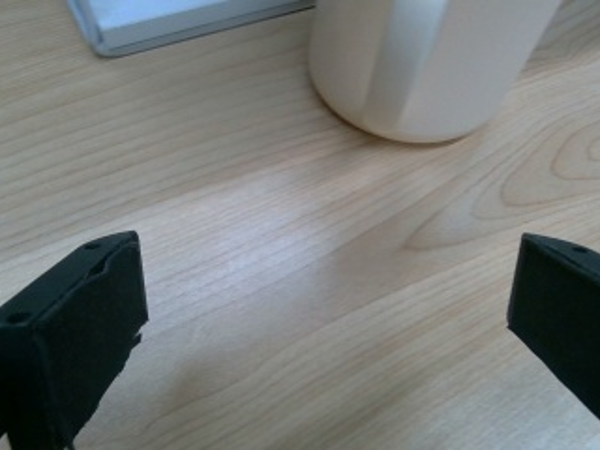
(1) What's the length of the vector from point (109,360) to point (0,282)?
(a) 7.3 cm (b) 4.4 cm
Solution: a
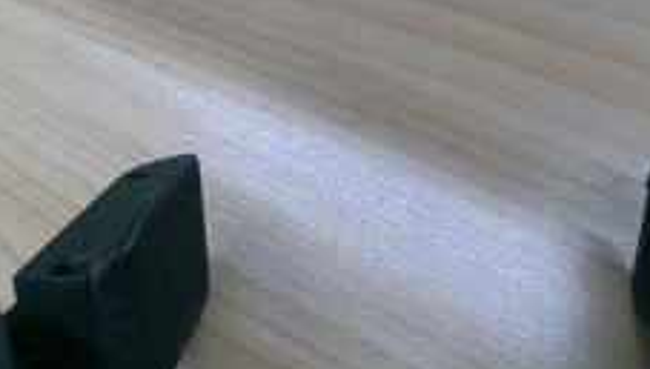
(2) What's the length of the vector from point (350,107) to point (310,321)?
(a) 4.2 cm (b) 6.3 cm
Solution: a
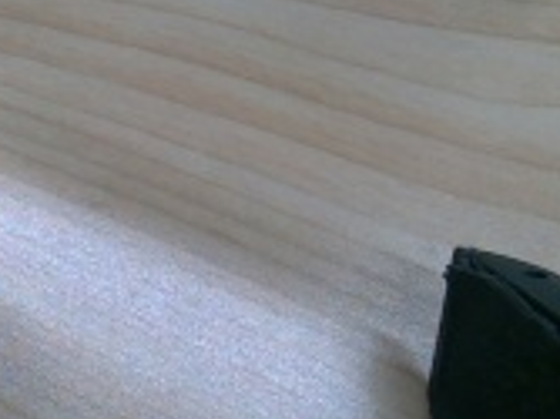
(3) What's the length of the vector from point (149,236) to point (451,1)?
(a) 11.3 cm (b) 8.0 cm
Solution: b
